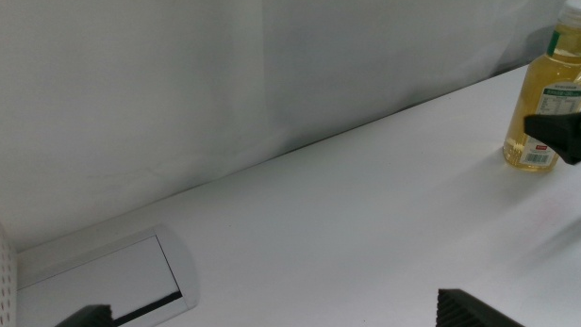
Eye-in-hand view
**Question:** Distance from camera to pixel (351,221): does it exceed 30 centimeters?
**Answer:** yes

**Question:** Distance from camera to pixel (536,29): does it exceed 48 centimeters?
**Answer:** yes

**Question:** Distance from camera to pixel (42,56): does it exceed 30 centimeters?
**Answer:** yes

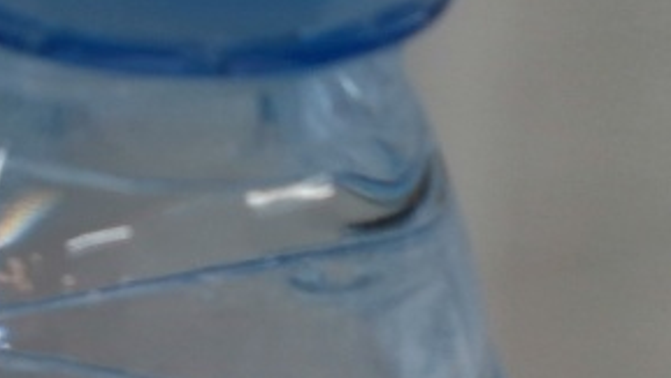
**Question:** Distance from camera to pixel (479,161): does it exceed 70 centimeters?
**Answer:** no

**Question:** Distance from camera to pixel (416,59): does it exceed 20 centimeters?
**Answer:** yes

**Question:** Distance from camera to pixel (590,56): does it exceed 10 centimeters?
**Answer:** yes

